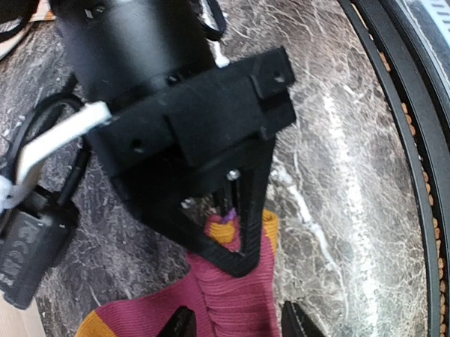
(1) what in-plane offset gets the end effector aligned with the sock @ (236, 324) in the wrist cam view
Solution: Move 1 mm to the left and 33 mm down to align with the sock @ (236, 324).
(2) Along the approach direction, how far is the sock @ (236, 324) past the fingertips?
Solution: 18 mm along the approach axis.
